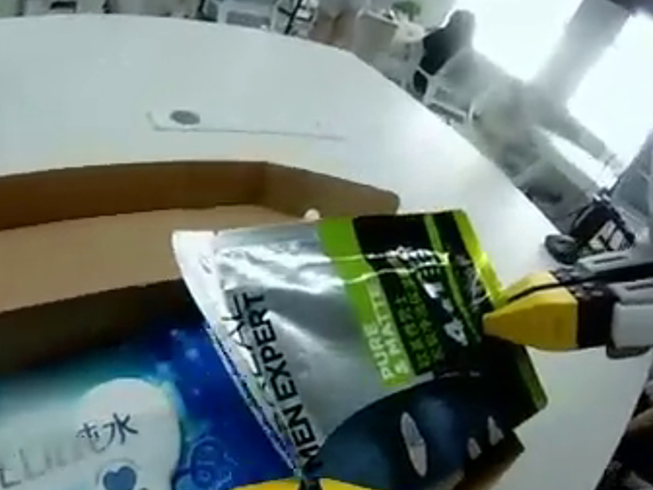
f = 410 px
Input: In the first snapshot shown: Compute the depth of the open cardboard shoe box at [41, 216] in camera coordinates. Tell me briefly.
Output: It's 245 millimeters away.
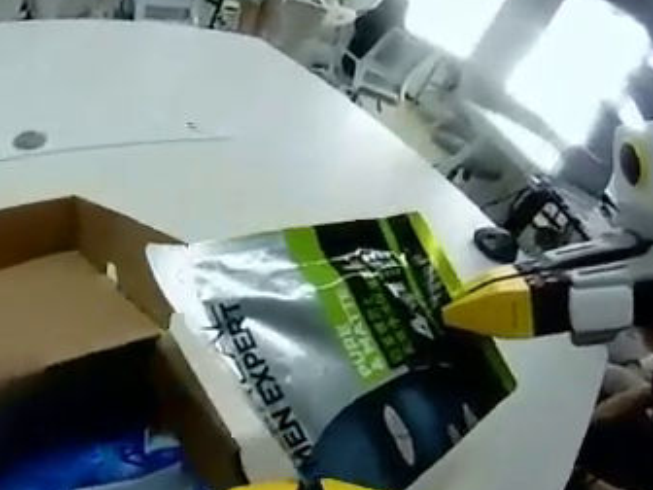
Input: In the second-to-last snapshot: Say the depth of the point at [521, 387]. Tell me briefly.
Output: I'd estimate 186 millimeters.
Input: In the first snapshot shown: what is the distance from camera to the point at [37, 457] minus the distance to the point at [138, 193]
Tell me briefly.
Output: Around -165 millimeters, I think.
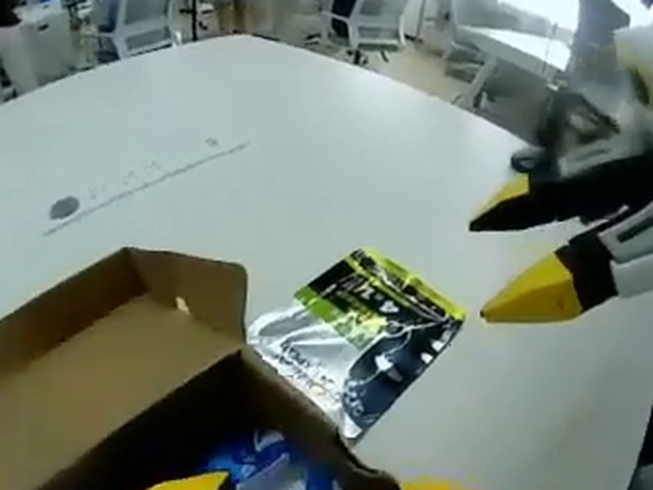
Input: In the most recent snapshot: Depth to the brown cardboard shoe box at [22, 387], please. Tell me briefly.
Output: 204 millimeters from the camera.
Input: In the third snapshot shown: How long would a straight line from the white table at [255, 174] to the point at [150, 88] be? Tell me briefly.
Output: Roughly 391 millimeters.
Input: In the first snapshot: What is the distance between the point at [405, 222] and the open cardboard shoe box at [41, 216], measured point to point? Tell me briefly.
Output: Somewhere around 249 millimeters.
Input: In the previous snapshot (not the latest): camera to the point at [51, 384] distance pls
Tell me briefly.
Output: I'd say 129 millimeters.
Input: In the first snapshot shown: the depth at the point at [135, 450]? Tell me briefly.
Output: Depth: 149 millimeters.
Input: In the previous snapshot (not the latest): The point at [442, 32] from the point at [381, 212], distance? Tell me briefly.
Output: I get 4366 millimeters.
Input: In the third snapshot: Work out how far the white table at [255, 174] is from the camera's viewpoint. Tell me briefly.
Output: Roughly 475 millimeters.
